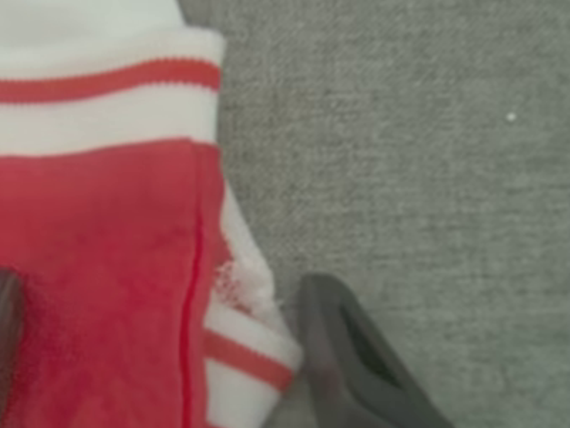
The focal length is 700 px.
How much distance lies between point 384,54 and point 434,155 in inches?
0.75

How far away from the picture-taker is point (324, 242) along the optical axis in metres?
0.105

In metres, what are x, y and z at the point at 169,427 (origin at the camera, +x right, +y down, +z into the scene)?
(-0.015, 0.027, 0.089)

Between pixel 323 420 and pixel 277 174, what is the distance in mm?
37

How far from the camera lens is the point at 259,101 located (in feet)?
0.372

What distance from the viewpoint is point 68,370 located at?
9.2 centimetres

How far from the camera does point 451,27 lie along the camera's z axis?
0.120 m

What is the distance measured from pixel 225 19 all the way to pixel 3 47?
0.122ft

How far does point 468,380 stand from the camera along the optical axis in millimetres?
99

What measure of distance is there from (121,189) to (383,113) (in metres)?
0.042

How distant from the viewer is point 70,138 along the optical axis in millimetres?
101

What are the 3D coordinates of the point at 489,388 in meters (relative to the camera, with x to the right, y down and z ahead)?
(0.026, 0.023, 0.099)

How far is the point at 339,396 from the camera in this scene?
0.085 metres

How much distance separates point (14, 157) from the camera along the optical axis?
0.100m

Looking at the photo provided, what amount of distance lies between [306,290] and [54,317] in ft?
0.116

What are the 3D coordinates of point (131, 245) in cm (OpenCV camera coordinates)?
(-2.1, 0.4, 9.7)

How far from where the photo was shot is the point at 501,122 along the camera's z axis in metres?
0.113
